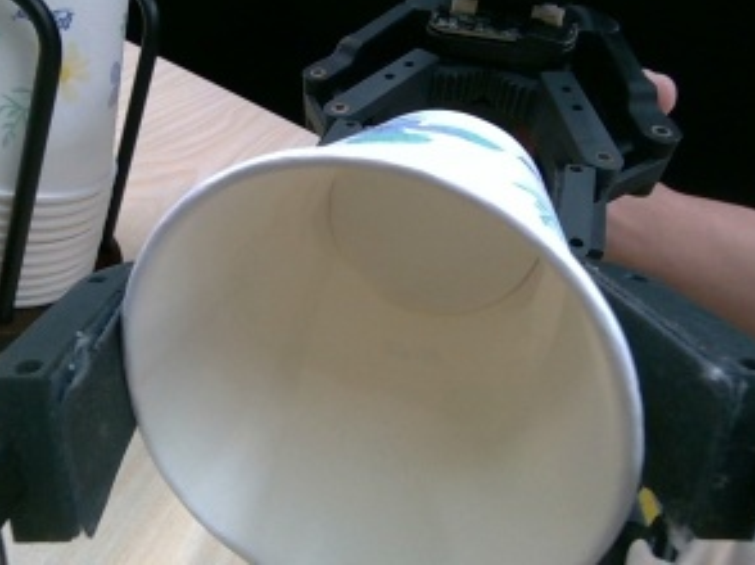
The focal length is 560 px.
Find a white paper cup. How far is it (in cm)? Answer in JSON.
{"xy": [378, 365], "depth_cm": 11.2}
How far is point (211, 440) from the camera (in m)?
0.089
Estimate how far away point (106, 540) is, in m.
0.170
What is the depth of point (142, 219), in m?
0.318
